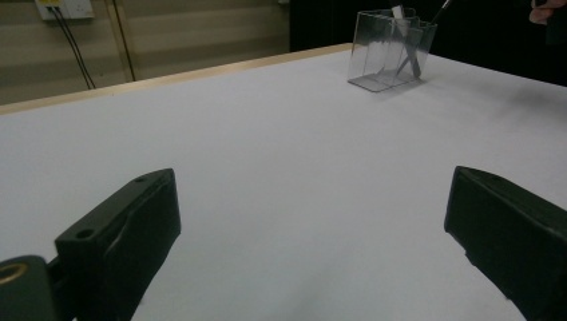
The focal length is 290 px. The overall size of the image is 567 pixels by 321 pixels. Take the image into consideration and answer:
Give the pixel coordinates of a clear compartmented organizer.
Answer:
(389,55)

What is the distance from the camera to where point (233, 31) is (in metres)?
1.615

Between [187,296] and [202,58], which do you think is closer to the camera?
[187,296]

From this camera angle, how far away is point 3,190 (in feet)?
0.747

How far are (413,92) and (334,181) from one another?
262 millimetres

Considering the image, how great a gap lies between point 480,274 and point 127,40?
1533 millimetres

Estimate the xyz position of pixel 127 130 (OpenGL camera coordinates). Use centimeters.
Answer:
(-16.7, 3.3, -30.9)

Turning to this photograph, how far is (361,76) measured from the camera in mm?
437

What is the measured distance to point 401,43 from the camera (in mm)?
403

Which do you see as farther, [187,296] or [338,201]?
[338,201]

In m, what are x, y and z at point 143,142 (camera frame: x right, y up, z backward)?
(-0.142, 0.019, -0.292)

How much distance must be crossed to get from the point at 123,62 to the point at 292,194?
141.0cm

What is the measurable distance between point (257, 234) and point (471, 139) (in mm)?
275

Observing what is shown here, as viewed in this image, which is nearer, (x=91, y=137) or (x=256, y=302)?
(x=256, y=302)

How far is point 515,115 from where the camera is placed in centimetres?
38.8

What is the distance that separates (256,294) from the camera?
0.555ft

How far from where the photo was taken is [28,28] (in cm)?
106.8

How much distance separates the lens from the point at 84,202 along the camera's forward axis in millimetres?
221
